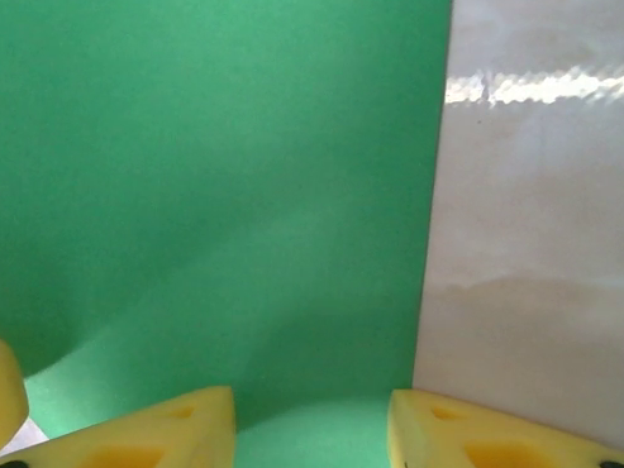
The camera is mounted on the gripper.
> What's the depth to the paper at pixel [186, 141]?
8.3 cm.
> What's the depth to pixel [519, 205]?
6.7 cm.
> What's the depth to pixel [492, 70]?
6.4 cm.
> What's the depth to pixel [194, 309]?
9.7 cm.
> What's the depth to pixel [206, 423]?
7.5 cm.
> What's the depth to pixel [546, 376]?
7.1 cm.
